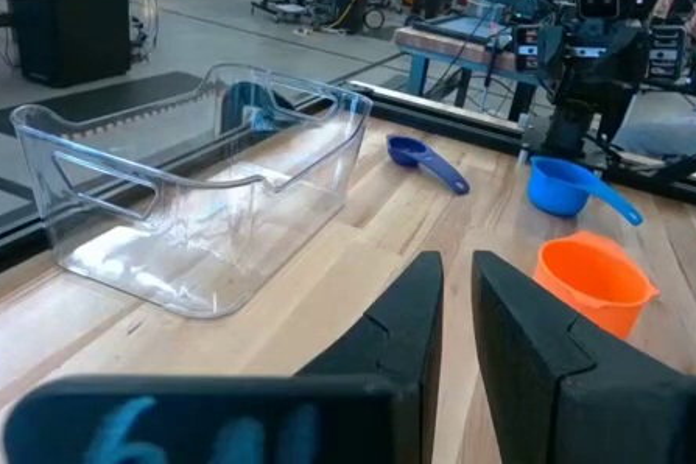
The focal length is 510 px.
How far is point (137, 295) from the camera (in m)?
0.342
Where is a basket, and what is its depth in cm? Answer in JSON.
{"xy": [189, 186], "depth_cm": 28.8}
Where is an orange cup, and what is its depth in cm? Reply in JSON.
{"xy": [587, 271], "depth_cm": 41.5}
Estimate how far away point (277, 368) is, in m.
0.309
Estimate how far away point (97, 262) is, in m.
0.358
